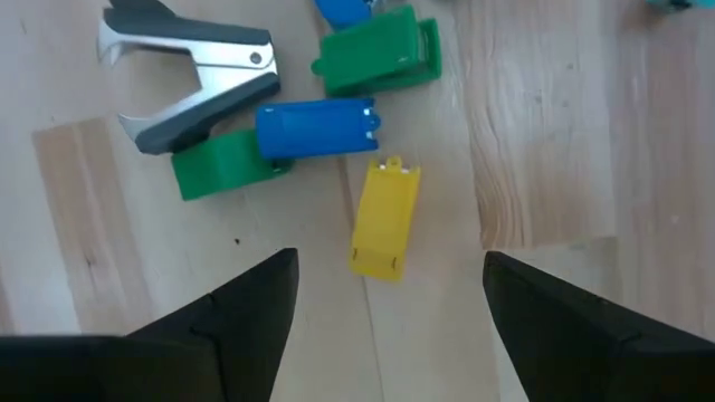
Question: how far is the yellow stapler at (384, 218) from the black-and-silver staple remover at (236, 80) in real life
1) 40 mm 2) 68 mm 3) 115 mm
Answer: 2

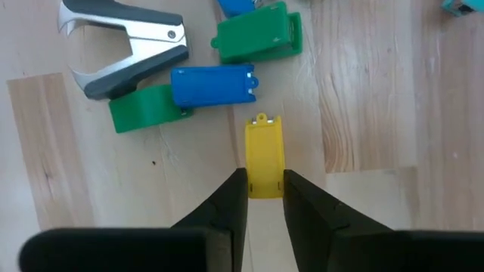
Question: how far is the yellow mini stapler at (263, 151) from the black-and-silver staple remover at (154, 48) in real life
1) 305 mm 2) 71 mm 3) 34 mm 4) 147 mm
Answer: 2

